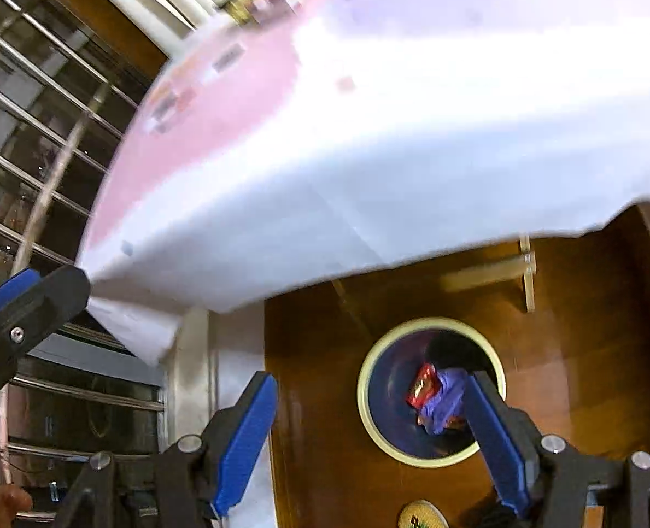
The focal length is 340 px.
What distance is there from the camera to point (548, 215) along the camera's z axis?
20.2 centimetres

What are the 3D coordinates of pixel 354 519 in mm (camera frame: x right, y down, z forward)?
(52, 631, 652)

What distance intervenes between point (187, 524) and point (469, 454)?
0.485m

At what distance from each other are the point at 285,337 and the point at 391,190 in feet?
2.645

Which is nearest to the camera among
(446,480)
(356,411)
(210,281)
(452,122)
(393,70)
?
(452,122)

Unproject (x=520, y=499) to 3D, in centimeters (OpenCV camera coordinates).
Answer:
(4.3, 5.4, 5.3)

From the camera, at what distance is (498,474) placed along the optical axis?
6.7 centimetres

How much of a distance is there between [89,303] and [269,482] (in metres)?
0.639

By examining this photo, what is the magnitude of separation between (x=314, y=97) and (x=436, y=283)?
51.6cm

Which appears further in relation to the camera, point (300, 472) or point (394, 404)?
point (300, 472)

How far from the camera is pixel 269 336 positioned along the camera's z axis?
2.927ft

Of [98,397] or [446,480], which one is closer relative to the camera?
[98,397]

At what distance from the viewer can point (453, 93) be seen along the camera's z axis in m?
0.144

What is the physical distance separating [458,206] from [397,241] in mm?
58

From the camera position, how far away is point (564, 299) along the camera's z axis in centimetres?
61.1

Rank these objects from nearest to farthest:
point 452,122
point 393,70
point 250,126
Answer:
point 452,122 → point 393,70 → point 250,126

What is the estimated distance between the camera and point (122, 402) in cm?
56.6

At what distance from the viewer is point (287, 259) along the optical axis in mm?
265

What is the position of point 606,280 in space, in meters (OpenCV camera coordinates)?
(0.642, 0.026, 0.569)

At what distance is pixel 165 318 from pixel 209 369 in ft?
0.952

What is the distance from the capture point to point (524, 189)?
0.180 metres

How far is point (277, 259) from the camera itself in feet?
0.867
